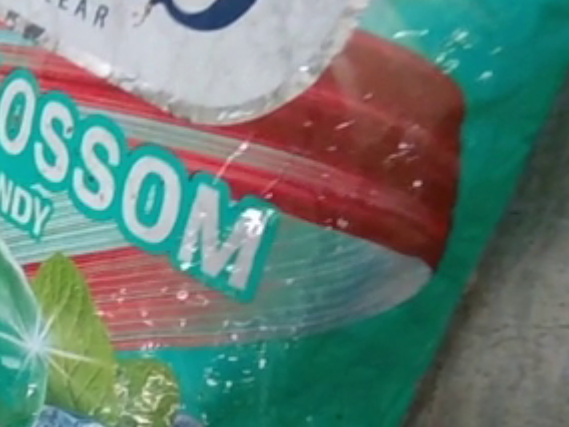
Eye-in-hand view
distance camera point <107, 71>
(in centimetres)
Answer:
9.1cm
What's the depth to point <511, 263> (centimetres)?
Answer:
8.9cm
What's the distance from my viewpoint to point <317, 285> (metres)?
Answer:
0.081m
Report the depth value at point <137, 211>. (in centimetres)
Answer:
8.9cm
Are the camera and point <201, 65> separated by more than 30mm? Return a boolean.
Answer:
True
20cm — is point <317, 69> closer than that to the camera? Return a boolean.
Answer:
True
